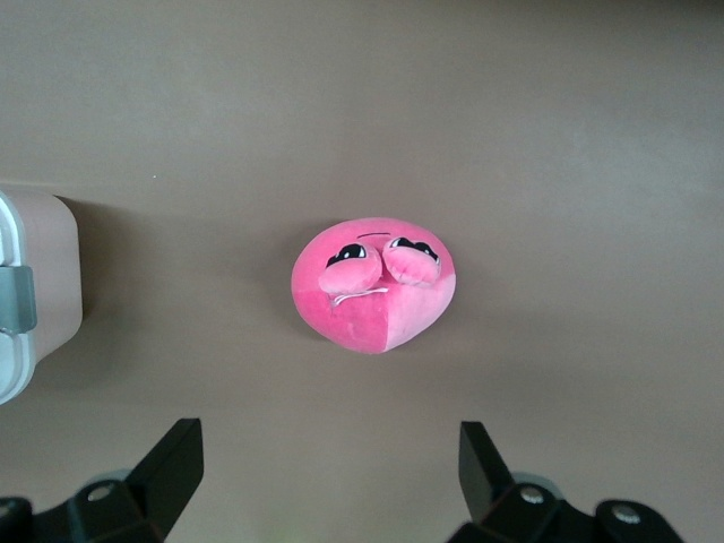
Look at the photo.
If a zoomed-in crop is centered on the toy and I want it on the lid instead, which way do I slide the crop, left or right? left
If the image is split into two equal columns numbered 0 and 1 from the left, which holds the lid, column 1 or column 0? column 0
